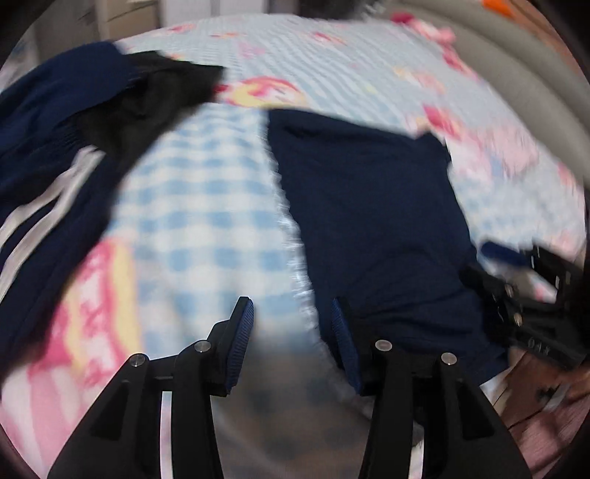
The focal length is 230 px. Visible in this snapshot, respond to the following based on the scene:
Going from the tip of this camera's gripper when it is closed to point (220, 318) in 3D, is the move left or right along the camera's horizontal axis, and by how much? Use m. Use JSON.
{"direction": "left", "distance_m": 0.037}

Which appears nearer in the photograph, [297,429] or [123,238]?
[297,429]

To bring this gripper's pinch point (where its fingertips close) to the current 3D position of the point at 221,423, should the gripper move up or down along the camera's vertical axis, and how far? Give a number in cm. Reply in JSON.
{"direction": "down", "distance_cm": 5.6}

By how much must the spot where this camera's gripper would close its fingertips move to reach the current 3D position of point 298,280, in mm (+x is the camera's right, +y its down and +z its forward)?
(5, -14, 3)

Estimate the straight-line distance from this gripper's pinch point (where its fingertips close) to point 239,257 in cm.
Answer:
4.1

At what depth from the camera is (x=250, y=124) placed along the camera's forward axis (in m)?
0.209

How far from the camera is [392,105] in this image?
0.286m

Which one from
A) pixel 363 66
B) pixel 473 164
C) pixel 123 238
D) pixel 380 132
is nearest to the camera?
pixel 123 238

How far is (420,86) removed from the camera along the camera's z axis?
0.401 metres

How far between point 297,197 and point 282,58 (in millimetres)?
408

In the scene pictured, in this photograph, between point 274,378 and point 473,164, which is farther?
point 473,164

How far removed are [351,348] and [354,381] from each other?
1.3 centimetres

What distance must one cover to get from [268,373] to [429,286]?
11.8 cm

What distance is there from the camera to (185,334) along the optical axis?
0.104 metres

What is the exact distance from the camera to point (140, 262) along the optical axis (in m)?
0.118

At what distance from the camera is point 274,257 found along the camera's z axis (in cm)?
13.9

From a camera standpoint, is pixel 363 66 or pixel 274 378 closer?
pixel 274 378

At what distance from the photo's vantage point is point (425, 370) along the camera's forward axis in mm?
62

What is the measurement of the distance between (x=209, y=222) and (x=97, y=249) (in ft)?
0.281

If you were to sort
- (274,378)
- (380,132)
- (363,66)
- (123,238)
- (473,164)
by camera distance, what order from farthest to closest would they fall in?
1. (363,66)
2. (473,164)
3. (380,132)
4. (123,238)
5. (274,378)

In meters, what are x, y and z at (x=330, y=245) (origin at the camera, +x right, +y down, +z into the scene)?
(0.026, 0.001, 0.143)

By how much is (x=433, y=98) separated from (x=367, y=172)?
0.438 metres

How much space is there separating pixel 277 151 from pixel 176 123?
121 millimetres

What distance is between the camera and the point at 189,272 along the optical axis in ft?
0.412

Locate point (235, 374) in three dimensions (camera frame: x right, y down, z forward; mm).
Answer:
(-21, 50, 76)

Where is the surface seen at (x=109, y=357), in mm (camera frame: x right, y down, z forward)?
(-107, 67, 91)

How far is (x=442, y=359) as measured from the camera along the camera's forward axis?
0.201 ft
